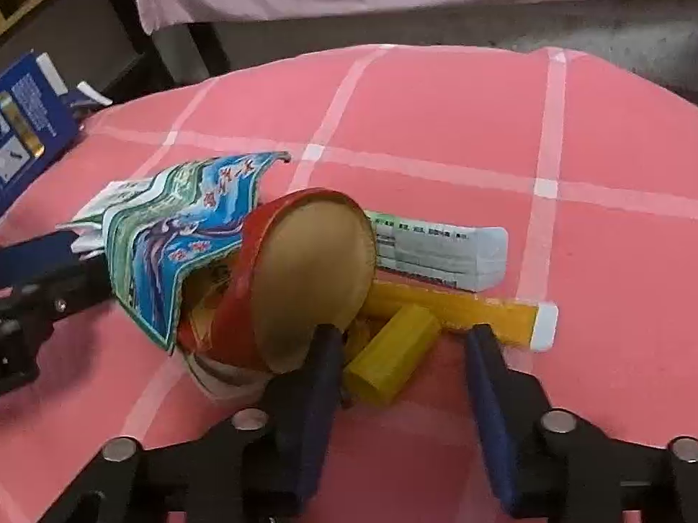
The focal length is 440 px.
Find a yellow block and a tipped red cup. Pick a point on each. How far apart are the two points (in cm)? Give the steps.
Yellow block: pixel (395, 354), depth ≈ 11.5 cm
Tipped red cup: pixel (304, 282), depth ≈ 10.9 cm
Offset across the image ≈ 3.0 cm
Depth offset = 11.5 − 10.9 = 0.6 cm
Straight-line distance = √(offset across the image² + depth offset²) = √(3.0² + 0.6²) = 3.1 cm
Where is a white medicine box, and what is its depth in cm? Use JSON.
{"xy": [444, 246], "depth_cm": 13.5}
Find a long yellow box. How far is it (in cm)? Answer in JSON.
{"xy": [473, 313], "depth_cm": 12.7}
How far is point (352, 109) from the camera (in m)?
0.22
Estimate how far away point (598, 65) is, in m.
0.20
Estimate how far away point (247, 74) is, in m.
0.26
